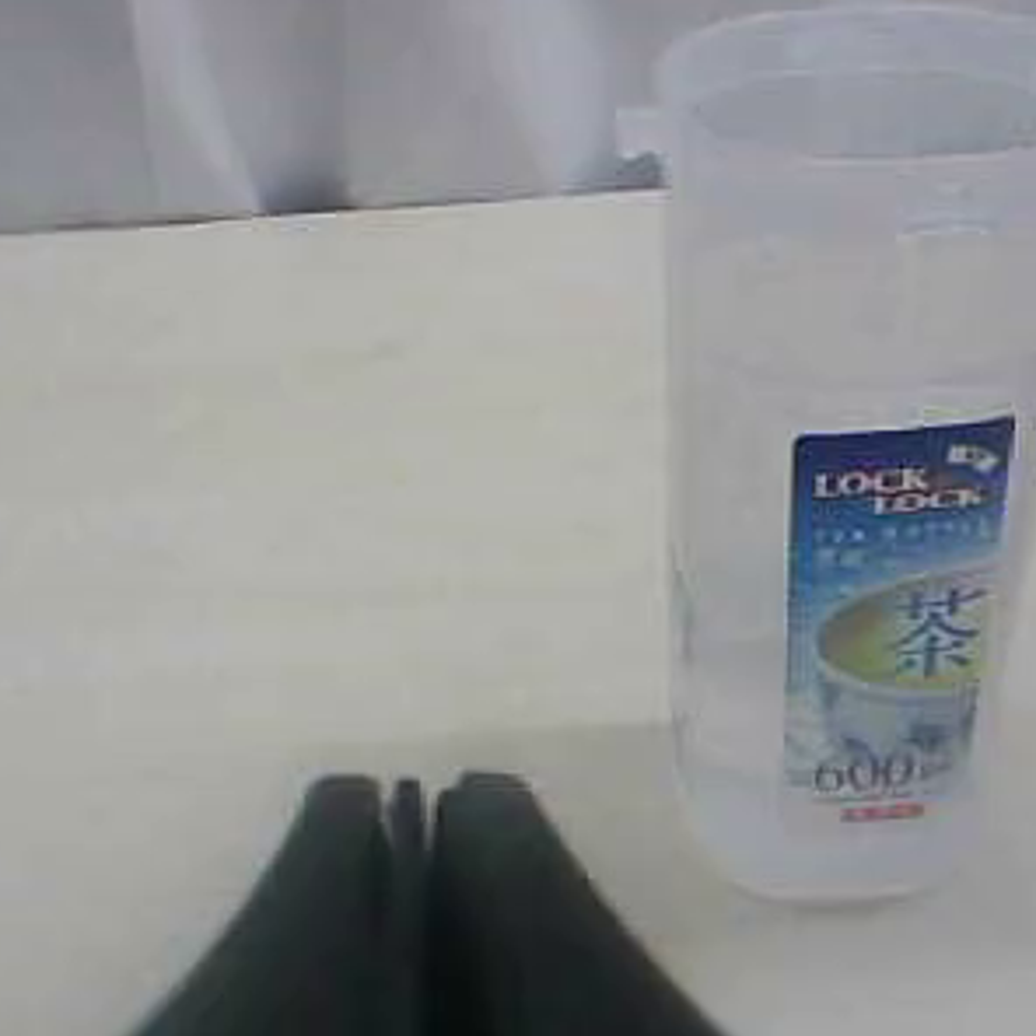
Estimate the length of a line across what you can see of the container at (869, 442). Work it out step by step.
Actual span ≈ 17.9 cm
Opposite edges: (903, 8), (903, 894)
Span in pixels = 894 − 8 = 886 px
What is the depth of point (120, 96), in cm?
64.1
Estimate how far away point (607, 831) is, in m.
0.384
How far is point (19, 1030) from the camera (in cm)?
34.7
